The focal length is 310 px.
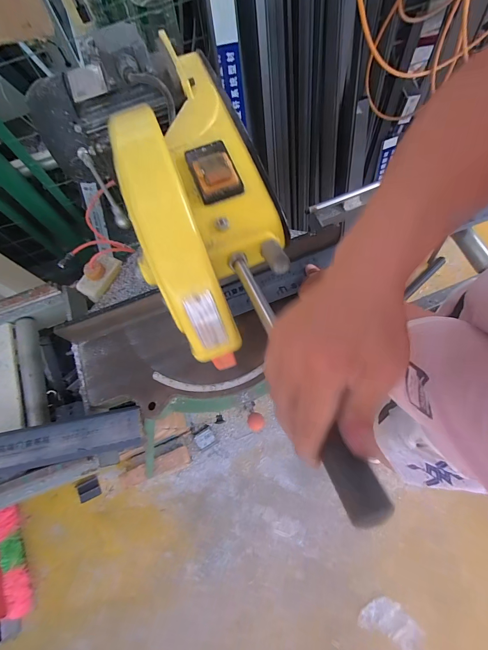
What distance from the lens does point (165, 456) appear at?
1202 millimetres

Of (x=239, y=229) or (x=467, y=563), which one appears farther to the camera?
(x=467, y=563)

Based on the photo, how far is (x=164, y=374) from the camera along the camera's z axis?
58.8 centimetres

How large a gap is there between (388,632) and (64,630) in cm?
114.2

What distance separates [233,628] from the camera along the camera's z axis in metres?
1.09

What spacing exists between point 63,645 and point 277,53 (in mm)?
1980

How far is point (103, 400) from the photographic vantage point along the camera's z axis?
58.2 centimetres

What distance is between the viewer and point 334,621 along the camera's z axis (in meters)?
1.15

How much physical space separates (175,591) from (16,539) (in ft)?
2.09

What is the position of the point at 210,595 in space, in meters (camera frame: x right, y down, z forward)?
(-0.123, 0.981, 1.123)

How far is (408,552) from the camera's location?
1146 millimetres

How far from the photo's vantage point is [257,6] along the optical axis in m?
0.73

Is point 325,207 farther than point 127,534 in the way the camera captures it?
No

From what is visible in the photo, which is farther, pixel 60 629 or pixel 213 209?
pixel 60 629

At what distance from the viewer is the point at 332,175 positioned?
110.5 centimetres

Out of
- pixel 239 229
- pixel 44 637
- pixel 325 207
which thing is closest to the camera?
pixel 239 229

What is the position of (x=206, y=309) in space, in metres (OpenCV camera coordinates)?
(-0.034, -0.014, 0.276)

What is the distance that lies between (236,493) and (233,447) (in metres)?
0.17

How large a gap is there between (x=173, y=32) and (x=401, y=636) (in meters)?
2.95

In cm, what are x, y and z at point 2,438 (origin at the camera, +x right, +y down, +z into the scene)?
(-41.4, 19.5, 53.2)

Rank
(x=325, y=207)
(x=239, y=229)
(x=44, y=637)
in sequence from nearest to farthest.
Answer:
(x=239, y=229) → (x=325, y=207) → (x=44, y=637)

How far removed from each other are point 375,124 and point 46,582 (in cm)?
199.5

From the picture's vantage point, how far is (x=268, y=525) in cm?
121.8
